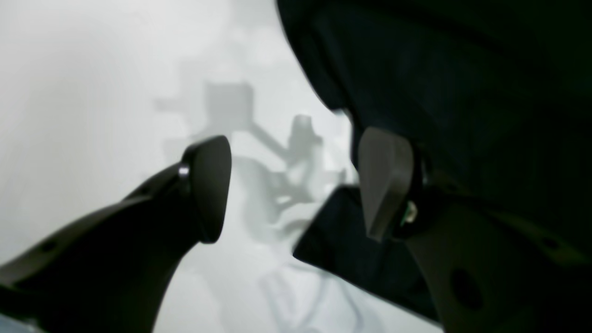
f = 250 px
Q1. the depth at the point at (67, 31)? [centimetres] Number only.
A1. 21.1

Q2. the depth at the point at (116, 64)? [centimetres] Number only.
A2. 21.7

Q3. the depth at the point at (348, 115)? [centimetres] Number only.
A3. 23.0

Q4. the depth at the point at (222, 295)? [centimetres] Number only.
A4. 27.1

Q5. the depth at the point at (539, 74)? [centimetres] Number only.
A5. 22.8

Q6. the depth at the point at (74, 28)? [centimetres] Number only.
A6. 21.1

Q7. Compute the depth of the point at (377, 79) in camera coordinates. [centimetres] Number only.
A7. 22.7

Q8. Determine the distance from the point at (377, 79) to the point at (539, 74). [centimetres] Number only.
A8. 15.1

